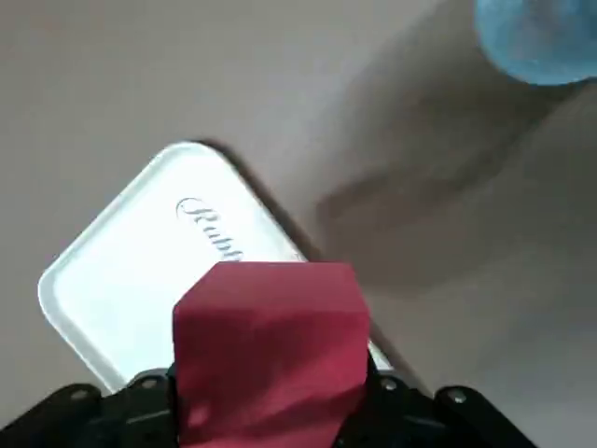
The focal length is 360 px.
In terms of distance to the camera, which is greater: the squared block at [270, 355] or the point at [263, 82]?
point at [263, 82]
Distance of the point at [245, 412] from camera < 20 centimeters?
yes
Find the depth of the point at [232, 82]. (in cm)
21.5
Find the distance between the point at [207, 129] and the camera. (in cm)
22.7
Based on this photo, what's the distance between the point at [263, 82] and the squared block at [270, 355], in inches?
6.4
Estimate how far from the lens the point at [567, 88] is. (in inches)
7.1
